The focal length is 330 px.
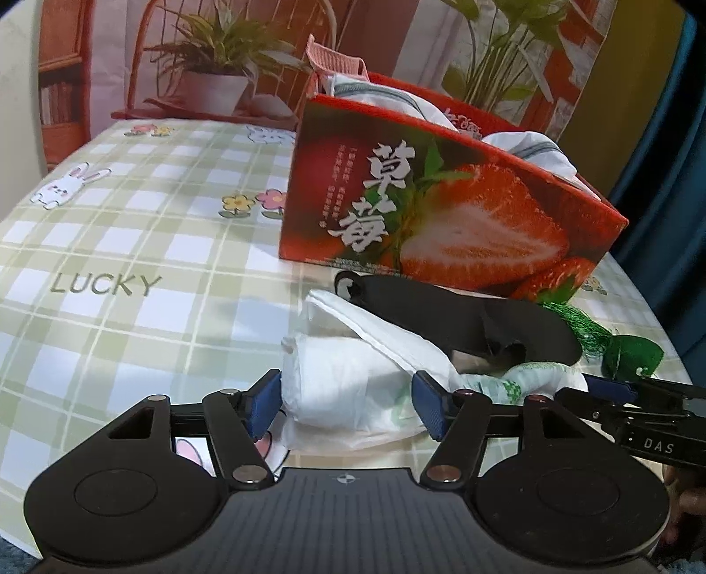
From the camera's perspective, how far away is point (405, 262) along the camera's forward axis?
0.248 meters

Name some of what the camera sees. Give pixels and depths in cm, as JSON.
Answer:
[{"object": "green checked tablecloth", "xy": [133, 247], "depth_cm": 21.2}, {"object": "red strawberry-printed cardboard box", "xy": [441, 212], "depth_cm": 21.7}]

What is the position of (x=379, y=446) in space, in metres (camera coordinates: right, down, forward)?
(0.017, 0.077, 0.152)

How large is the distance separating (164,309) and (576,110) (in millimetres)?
785

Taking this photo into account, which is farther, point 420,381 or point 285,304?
point 285,304

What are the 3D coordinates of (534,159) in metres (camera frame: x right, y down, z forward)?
(0.152, -0.106, 0.220)

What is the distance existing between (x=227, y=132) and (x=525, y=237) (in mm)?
401

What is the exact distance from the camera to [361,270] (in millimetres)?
253

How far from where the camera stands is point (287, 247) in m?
0.235

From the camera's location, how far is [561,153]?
8.40 inches

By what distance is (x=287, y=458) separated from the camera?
0.444 ft

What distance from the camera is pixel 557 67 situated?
0.433 metres

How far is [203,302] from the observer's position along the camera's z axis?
0.197m

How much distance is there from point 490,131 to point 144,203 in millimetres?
416

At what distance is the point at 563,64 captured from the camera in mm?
425

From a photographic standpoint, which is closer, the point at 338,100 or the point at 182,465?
the point at 182,465

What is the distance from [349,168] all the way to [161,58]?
1.850 ft

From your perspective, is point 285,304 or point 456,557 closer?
point 456,557
